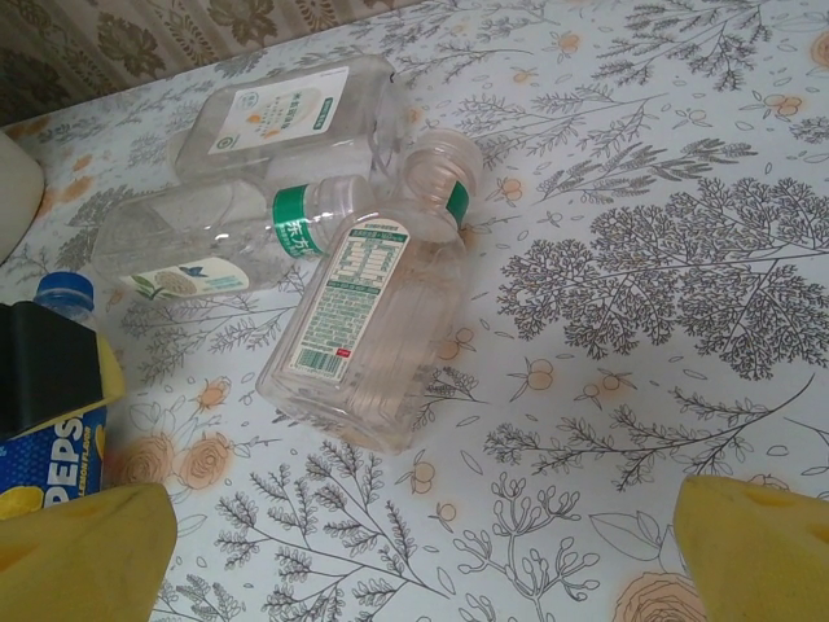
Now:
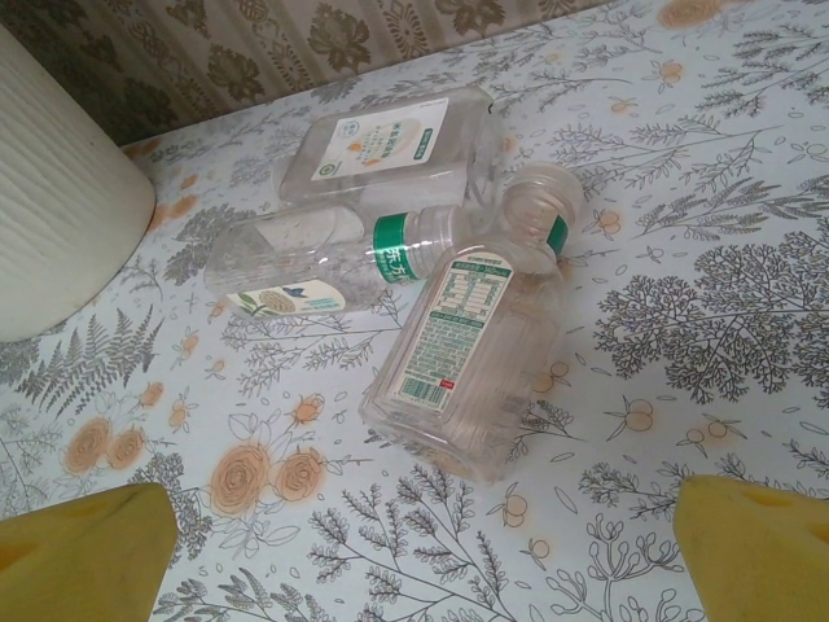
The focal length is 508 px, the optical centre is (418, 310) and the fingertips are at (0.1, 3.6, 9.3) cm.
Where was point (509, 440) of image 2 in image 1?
[416, 409]
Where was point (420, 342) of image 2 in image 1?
[317, 313]
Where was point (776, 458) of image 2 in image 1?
[662, 404]
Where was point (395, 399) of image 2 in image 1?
[292, 372]
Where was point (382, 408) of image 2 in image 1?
[281, 383]
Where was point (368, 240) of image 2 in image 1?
[269, 214]
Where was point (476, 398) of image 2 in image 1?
[375, 366]
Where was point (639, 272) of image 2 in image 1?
[539, 237]
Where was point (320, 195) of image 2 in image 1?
[218, 169]
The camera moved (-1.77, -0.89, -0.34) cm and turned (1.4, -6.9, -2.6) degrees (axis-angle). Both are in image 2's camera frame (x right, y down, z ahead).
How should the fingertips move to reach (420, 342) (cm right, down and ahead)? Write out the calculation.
Match in image 1: (317, 313)
Lens distortion: small
Corrected for the turn = (317, 313) rotated by (-1.4, 6.9, 2.6) degrees = (379, 322)
Shift in x = 379 - 420 = -41 px
Pixels from centre = 379 - 418 = -39 px
Depth = (focal length * move right - pixels from centre * move ahead) / shift = (508 * (-1.77) - (-39) * (-0.34)) / (-41) = (-899.16 - 13.26) / (-41) = -912.42 / (-41) = 22.3 cm
Right of the camera = (x - centre x) * depth / focal length = (420 - 418) * 22.3 / 508 = 0.1 cm
Down from the camera = (y - centre y) * depth / focal length = (342 - 310) * 22.3 / 508 = 1.4 cm
Offset = (right, down, depth) - fingertips = (0.1, 1.4, 22.3) - (0.1, 3.6, 9.3) = (0.0, -2.2, 13.0) cm
Between the fingers? no
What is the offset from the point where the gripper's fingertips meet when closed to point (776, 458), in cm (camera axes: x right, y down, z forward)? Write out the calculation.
Match in image 1: (662, 404)
Lens distortion: small, but the shift is too small to rely on once the turn is undone
Depth by eye ≈ 19.5 cm
Right of the camera ≈ 14.0 cm
Down from the camera ≈ 5.8 cm
Offset = (right, down, depth) - fingertips = (14.0, 5.8, 19.5) - (0.1, 3.6, 9.3) = (13.9, 2.2, 10.2) cm
Between the fingers? no
